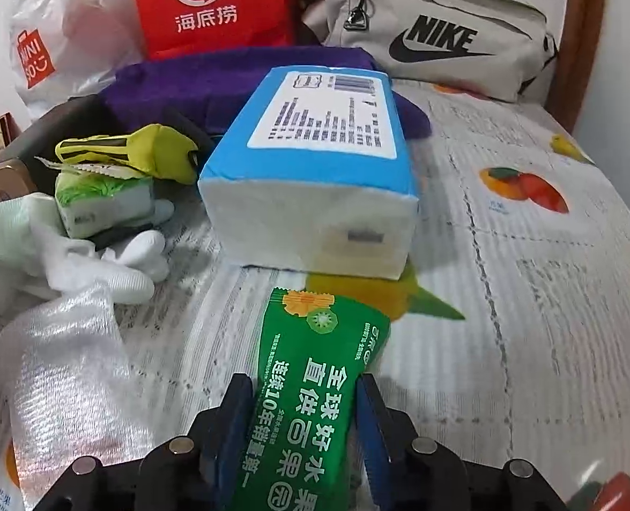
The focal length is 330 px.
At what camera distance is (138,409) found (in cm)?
11.1

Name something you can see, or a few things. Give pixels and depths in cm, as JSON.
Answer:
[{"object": "blue tissue pack", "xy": [312, 171], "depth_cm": 12.4}]

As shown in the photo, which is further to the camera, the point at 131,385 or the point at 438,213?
the point at 438,213

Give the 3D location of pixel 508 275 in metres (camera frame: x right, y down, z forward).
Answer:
(0.107, 0.008, 0.161)

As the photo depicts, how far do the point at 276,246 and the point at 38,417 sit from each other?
0.146 metres

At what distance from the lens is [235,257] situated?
0.519ft

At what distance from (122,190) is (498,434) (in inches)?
8.27

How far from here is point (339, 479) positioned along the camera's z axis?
8.9cm

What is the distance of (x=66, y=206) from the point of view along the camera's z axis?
133 mm

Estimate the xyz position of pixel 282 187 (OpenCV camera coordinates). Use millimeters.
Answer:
(-12, -26, 124)

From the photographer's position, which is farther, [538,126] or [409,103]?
[538,126]

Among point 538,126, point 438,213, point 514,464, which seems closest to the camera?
point 514,464

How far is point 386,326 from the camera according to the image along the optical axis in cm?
13.5

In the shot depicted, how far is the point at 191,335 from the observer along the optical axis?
0.447 ft

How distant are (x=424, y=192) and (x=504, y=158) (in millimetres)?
117

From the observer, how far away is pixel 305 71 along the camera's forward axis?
209mm

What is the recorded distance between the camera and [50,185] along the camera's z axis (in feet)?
0.650

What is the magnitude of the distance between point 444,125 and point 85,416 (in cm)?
35.3
